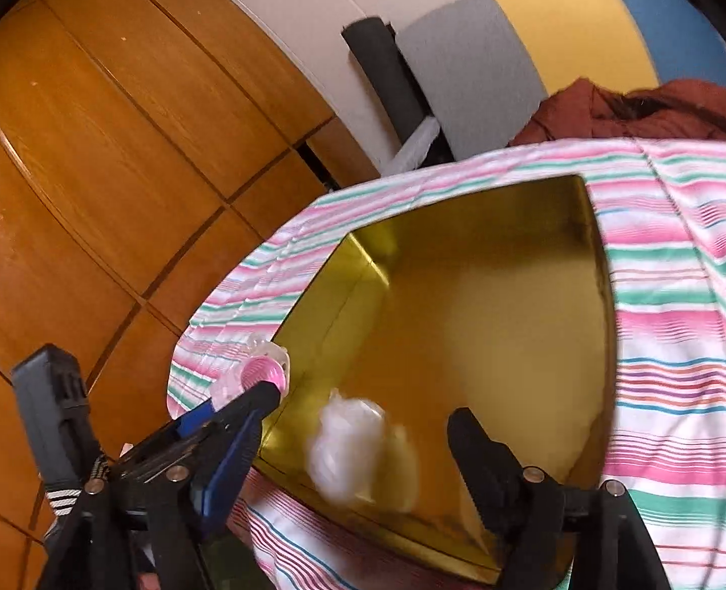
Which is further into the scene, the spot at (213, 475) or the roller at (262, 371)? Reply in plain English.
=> That's the roller at (262, 371).
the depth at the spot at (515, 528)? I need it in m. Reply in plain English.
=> Close to 0.053 m.
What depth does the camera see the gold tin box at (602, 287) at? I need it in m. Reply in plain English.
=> Estimated at 0.172 m.
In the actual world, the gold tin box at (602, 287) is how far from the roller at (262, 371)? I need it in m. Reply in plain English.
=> About 0.235 m.
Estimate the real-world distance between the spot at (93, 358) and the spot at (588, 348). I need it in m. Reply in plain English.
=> Approximately 0.872 m.
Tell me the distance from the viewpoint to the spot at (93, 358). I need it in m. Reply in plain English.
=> The depth is 0.522 m.
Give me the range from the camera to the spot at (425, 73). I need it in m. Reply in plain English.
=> It's about 0.789 m away.
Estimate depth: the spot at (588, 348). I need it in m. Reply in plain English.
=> The depth is 0.152 m.
